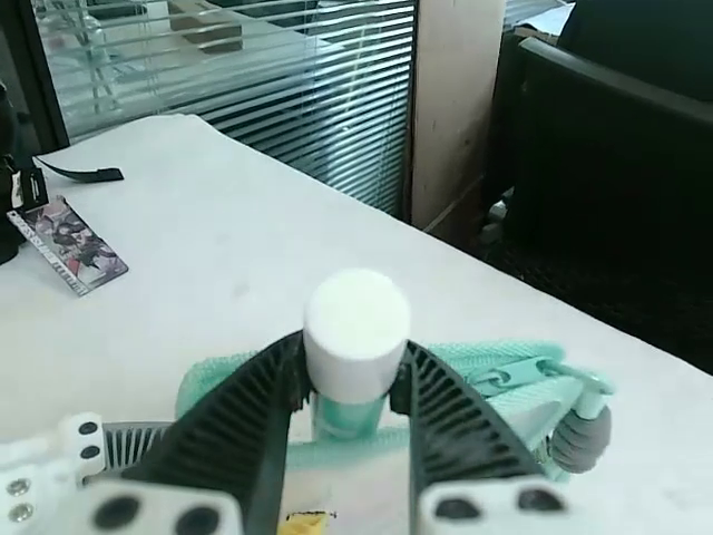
What's the distance from my viewpoint to the spot at pixel 410,149?
A) 225 mm B) 387 mm C) 667 mm D) 1149 mm
D)

Of the two, the spot at pixel 103,168 and the spot at pixel 182,57, which is closest to the camera?
A) the spot at pixel 182,57 B) the spot at pixel 103,168
B)

State how much farther from the camera the spot at pixel 574,124 is than the spot at pixel 52,492.
A) 718 mm B) 435 mm C) 1186 mm
B)

Looking at this photo, what's the depth of the spot at pixel 585,65?
A) 522 mm B) 865 mm
A)

How far back from the lens is the spot at pixel 20,154?
A) 1145 mm B) 715 mm C) 1833 mm D) 447 mm
D)

What is the true 3D distance from the spot at pixel 182,57 to the spot at pixel 103,168?
A) 244 mm B) 618 mm C) 388 mm D) 153 mm
A)

For the log: distance between the spot at pixel 52,492 and the spot at pixel 574,124?
A) 295 mm B) 593 mm
B)

